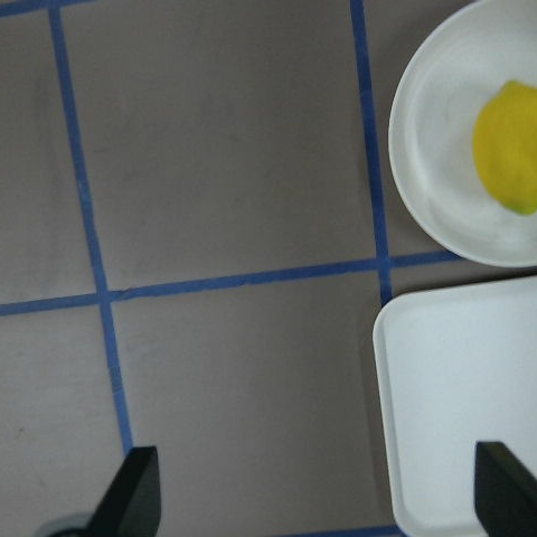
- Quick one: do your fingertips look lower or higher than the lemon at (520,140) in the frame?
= lower
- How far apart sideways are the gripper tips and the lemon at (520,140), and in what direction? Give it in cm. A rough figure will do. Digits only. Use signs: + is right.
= 15
